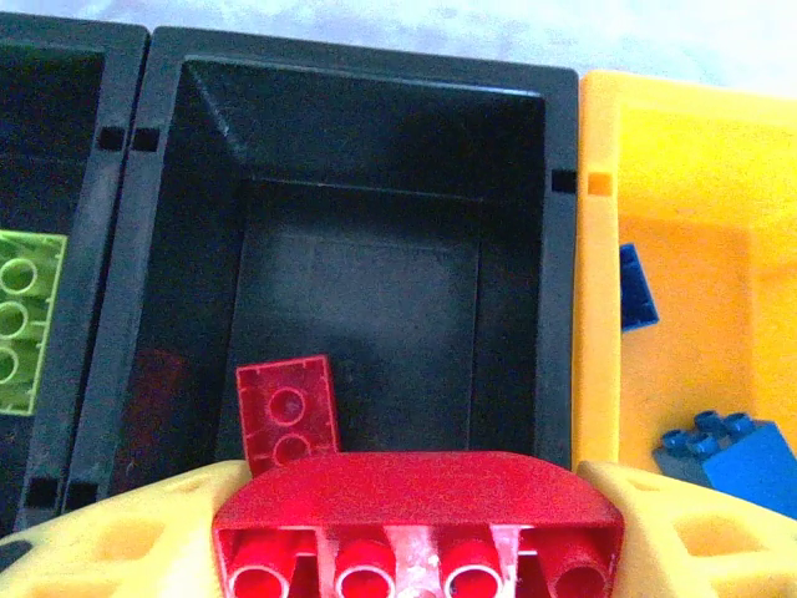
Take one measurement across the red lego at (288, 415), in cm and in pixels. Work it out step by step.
Real size ≈ 3.2 cm
Opposite edges: (242, 422), (334, 409)
Size in the image = √((334 − 242)² + (422 − 409)²) = 93 px
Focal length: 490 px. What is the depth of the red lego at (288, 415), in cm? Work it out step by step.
Depth = focal length × real size ÷ size in the image = 490 × 3.2 ÷ 93 = 16.9 cm
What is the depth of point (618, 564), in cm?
6.0
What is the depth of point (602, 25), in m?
0.231
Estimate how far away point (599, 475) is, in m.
0.082
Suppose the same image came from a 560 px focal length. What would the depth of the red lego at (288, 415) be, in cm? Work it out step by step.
Depth = focal length × real size ÷ size in the image = 560 × 3.2 ÷ 93 = 19.3 cm
